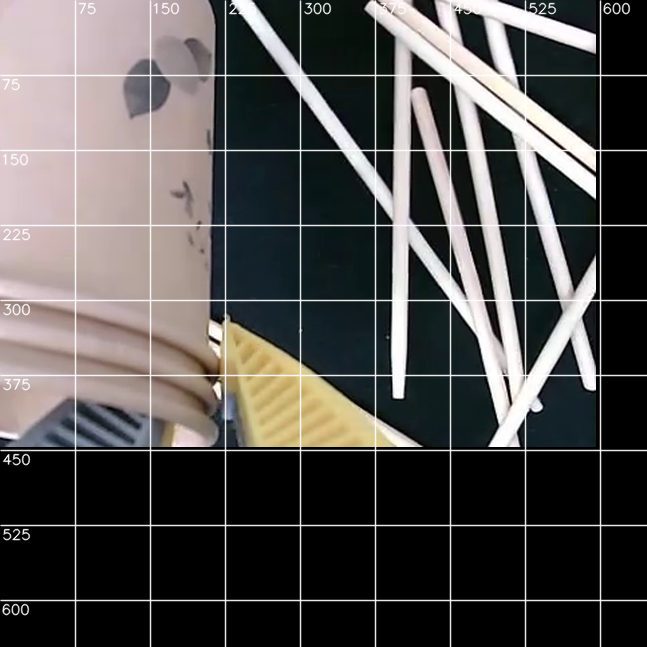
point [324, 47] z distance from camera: 0.23 metres
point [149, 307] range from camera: 0.10 metres
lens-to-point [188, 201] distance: 0.13 metres
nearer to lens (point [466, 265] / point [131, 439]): Point [131, 439]
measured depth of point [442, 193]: 0.23 metres
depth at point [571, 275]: 0.24 metres
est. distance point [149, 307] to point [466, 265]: 0.15 metres
